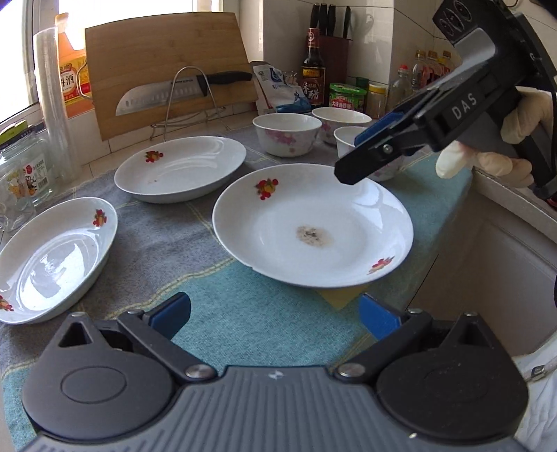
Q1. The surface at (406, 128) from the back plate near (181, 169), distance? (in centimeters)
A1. 32.2 centimeters

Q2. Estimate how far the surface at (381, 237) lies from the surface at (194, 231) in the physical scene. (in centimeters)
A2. 18.3 centimeters

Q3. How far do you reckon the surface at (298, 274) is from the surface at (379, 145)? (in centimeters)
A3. 11.6 centimeters

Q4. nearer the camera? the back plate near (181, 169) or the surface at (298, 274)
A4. the surface at (298, 274)

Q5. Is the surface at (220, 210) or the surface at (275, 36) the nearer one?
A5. the surface at (220, 210)

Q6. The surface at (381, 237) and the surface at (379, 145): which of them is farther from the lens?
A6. the surface at (381, 237)

